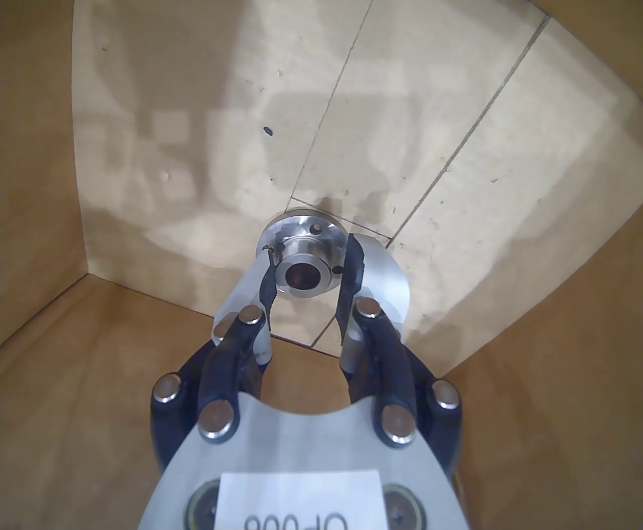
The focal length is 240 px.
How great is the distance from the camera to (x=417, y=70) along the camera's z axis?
0.307 ft

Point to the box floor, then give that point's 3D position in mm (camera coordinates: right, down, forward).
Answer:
(452, 165), at (66, -43, 113)

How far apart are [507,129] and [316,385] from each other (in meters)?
0.190

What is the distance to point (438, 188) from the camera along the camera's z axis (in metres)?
0.119

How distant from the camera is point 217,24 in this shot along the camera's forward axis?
0.089 m

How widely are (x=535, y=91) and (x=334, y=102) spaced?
0.283 feet

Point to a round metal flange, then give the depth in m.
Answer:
[301,235], 0.126 m

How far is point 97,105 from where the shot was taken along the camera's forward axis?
0.346 feet

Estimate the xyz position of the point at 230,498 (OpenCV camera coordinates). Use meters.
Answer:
(-0.016, 0.047, 0.043)

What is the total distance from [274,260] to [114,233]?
0.104 metres

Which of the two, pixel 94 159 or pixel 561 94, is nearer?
pixel 561 94

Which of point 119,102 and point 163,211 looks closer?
point 119,102

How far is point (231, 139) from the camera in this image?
0.368 feet

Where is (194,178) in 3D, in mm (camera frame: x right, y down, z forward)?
(-62, -39, 123)

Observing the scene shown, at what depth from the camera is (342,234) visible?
126 millimetres

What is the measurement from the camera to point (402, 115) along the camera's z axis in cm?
10.3

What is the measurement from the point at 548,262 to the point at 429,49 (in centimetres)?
13.6

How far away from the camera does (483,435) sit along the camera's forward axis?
15.1 centimetres

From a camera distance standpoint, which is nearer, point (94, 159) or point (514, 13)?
point (514, 13)
